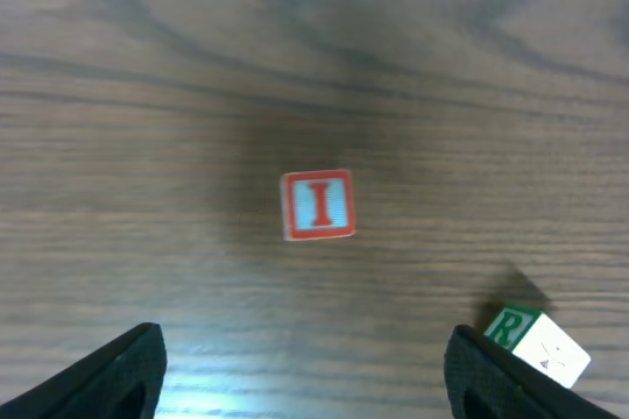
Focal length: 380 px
**Question:** What is the projected distance from the fingertips to the block at (523, 329) along the approach direction?
(A) 116 millimeters
(B) 62 millimeters
**Answer:** (B) 62 millimeters

**Question:** Say whether the arm needs to shift left or right to align with the block at (523, 329).
(A) right
(B) left
**Answer:** (A) right

